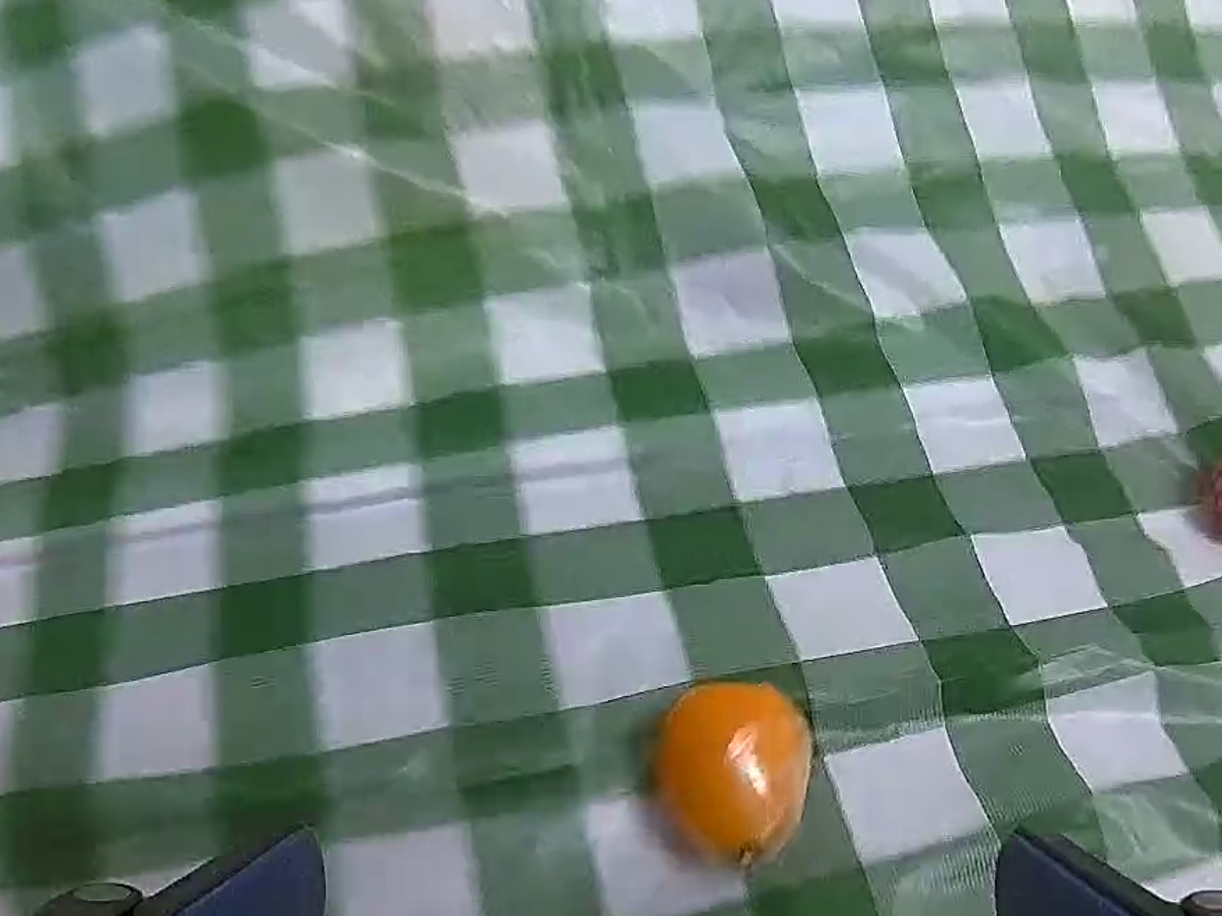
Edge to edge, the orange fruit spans 4cm.
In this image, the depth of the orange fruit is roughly 22cm.
